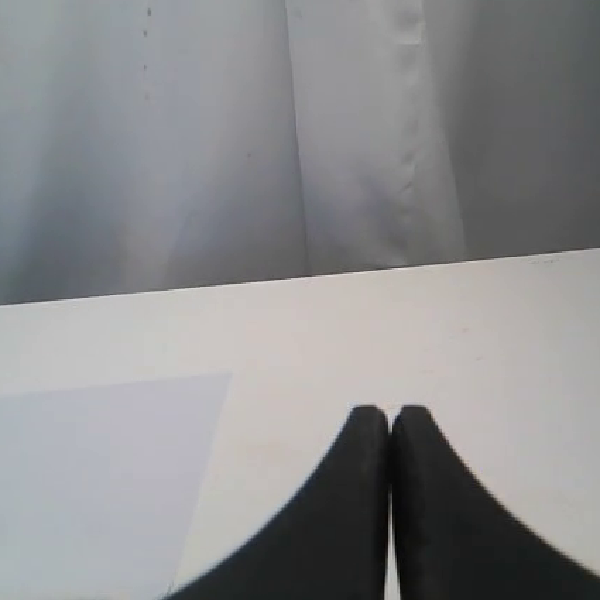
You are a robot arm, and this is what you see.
### Would the hand remain short of the paper seen at x=65, y=490 following a 16 cm forward move along its axis? (yes/no)
Yes

### For alignment with the paper seen at x=65, y=490, what lateral step should the arm take? Answer in a sentence.
The left/right displacement of the paper seen at x=65, y=490 relative to the tool tip is 20.4 cm to the left.

